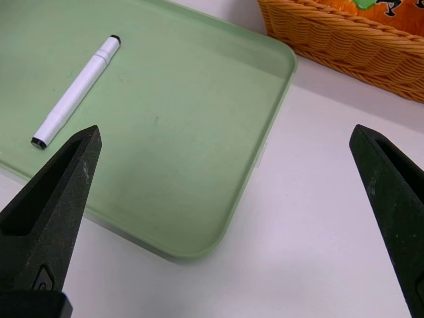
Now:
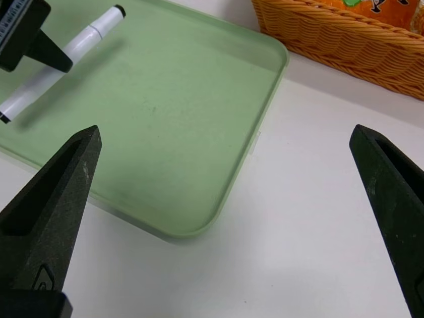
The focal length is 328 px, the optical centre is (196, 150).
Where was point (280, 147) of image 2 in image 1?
[287, 159]
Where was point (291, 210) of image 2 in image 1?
[300, 227]
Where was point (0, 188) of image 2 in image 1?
out of view
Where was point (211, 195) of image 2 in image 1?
[216, 211]
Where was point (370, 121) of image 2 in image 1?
[381, 131]
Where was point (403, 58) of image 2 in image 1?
[418, 66]
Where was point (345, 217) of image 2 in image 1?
[356, 235]
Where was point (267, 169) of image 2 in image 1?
[275, 183]
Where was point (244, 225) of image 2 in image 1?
[250, 243]
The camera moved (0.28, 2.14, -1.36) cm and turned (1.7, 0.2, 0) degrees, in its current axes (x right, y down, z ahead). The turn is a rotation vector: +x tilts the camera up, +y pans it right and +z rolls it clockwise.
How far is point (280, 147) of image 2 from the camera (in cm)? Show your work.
Match in image 1: (287, 159)
Lens distortion: small
With the camera's turn undone = (287, 159) rotated by (-1.7, -0.2, 0) degrees = (286, 169)
Shift in y = 169 − 147 = 22 px
Pixels from centre = 169 − 150 = 19 px
Depth = (focal length × move down − pixels from centre × move ahead) / shift = (328 × 2.14 − 19 × (-1.36)) / 22 = (701.92 − (-25.84)) / 22 = 727.76 / 22 = 33.1 cm
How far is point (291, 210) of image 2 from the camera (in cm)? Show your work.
Match in image 1: (300, 227)
Lens distortion: small
With the camera's turn undone = (300, 227) rotated by (-1.7, -0.2, 0) degrees = (300, 237)
Shift in y = 237 − 210 = 27 px
Pixels from centre = 237 − 150 = 87 px
Depth = (focal length × move down − pixels from centre × move ahead) / shift = (328 × 2.14 − 87 × (-1.36)) / 27 = (701.92 − (-118.32)) / 27 = 820.24 / 27 = 30.4 cm
